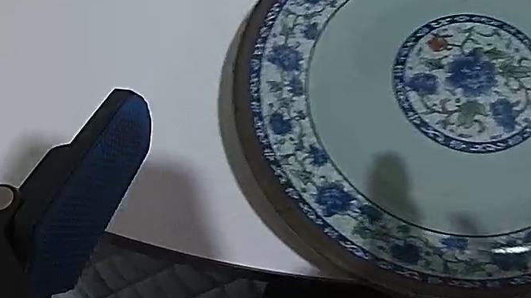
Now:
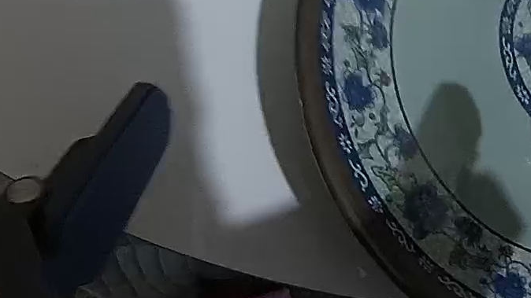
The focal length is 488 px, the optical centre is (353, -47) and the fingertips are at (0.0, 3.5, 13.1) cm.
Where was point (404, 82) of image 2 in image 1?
[318, 117]
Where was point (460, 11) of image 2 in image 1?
[361, 65]
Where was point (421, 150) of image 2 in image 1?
[332, 161]
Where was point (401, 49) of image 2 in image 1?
[315, 95]
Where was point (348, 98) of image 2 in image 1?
[272, 127]
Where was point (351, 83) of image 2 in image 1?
[275, 118]
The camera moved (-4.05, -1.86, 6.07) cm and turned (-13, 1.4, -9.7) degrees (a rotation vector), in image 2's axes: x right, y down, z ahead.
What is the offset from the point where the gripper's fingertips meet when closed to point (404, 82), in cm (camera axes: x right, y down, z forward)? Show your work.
Same point in image 1: (318, 117)
Lens distortion: small
Corrected for the turn = (318, 117) rotated by (13, -1.4, 9.7) degrees = (291, -7)
Parallax in x = 291 − 404 = -113 px
Pixels from centre = 291 − 353 = -62 px
Depth = (focal length × move right − pixels from centre × move ahead) / parallax = (488 × (-4.05) − (-62) × 6.07) / (-113) = (-1976.4 − (-376.34)) / (-113) = -1600.06 / (-113) = 14.2 cm
Right of the camera = (x − centre x) × depth / focal length = (404 − 353) × 14.2 / 488 = 1.5 cm
Down from the camera = (y − centre y) × depth / focal length = (82 − (-47)) × 14.2 / 488 = 3.8 cm
Offset = (right, down, depth) − fingertips = (1.5, 3.8, 14.2) − (0.0, 3.5, 13.1) = (1.5, 0.3, 1.1) cm
Between the fingers? maybe
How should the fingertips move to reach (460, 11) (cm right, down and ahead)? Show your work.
Same point in image 1: (361, 65)
Lens distortion: small
Corrected for the turn = (361, 65) rotated by (13, -1.4, 9.7) degrees = (340, -48)
Parallax in x = 340 − 460 = -120 px
Pixels from centre = 340 − 353 = -13 px
Depth = (focal length × move right − pixels from centre × move ahead) / parallax = (488 × (-4.05) − (-13) × 6.07) / (-120) = (-1976.4 − (-78.91)) / (-120) = -1897.49 / (-120) = 15.8 cm
Right of the camera = (x − centre x) × depth / focal length = (460 − 353) × 15.8 / 488 = 3.5 cm
Down from the camera = (y − centre y) × depth / focal length = (11 − (-47)) × 15.8 / 488 = 1.9 cm
Offset = (right, down, depth) − fingertips = (3.5, 1.9, 15.8) − (0.0, 3.5, 13.1) = (3.5, -1.6, 2.7) cm
Between the fingers? no
